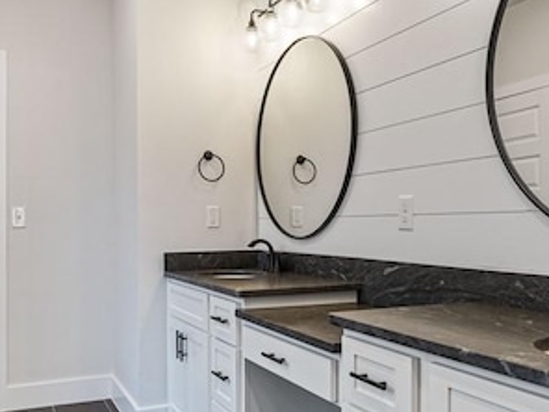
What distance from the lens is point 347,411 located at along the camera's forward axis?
4.76 ft

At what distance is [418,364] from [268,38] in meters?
2.17

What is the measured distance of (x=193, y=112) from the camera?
302 centimetres

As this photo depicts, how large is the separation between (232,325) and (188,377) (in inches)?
23.4

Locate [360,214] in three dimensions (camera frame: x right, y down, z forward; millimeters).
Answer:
(353, 38, 2326)

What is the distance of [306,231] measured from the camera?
2.70 meters

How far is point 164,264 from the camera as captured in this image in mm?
2918

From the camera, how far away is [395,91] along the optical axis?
213 cm

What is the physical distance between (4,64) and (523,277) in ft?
9.74

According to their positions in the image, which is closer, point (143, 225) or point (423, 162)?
point (423, 162)

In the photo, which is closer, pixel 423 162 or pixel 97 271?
pixel 423 162

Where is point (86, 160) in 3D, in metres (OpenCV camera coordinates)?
(-1.14, -0.27, 3.42)

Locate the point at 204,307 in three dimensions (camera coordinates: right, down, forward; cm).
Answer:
(-30, 43, 238)

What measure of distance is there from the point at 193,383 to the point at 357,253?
0.93 meters

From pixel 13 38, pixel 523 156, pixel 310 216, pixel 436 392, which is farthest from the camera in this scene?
pixel 13 38

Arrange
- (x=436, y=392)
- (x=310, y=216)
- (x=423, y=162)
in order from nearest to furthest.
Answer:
(x=436, y=392), (x=423, y=162), (x=310, y=216)

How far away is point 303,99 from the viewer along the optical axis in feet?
8.93

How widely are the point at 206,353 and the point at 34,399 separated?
4.89 feet

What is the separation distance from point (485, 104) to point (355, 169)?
706mm

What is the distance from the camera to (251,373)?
2.04m

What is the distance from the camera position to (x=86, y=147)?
3.42m

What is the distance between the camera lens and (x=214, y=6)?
122 inches

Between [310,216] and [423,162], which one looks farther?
[310,216]
